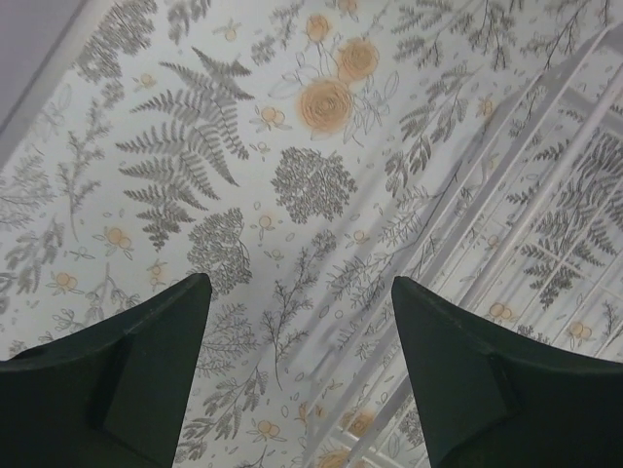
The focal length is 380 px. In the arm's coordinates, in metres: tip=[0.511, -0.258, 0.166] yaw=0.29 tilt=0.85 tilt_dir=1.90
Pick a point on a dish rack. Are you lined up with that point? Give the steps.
Dish rack: at (532, 199)
Where the gripper would land if it went straight down: (313, 255)
Offset right in the image ≈ 0.162 m
Offset up in the image ≈ 0.042 m
Image right, in the arm's axes = (cos(yaw), sin(yaw)) = (cos(0.29), sin(0.29)) = (0.958, 0.286)
Image up, in the arm's axes = (-sin(yaw), cos(yaw)) = (-0.286, 0.958)
Move = offset right * image right + offset up * image up = 0.162 * (0.958, 0.286) + 0.042 * (-0.286, 0.958) = (0.143, 0.087) m
Target = tip + move = (0.511, -0.258) + (0.143, 0.087) = (0.654, -0.171) m
Distance to move = sqrt(0.143^2 + 0.087^2) = 0.167 m
Lined up (within 0.02 m)? 0.167 >= 0.02, so no
